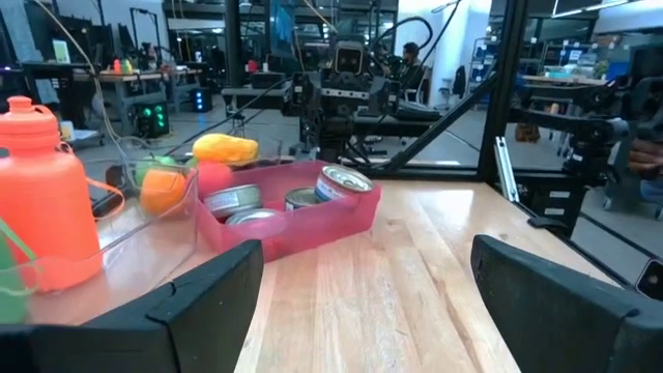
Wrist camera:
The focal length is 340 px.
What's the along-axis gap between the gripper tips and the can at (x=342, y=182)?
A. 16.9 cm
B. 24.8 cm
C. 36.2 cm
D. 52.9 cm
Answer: C
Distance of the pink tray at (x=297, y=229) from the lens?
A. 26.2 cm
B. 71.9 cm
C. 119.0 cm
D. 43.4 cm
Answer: D
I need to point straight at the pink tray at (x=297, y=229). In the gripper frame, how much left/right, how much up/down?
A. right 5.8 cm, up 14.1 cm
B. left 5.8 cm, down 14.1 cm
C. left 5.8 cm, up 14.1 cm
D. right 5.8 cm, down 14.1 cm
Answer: B
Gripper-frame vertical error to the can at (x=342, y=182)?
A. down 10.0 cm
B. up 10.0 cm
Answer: A
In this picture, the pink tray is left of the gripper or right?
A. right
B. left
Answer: B
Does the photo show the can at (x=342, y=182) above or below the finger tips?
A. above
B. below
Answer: A
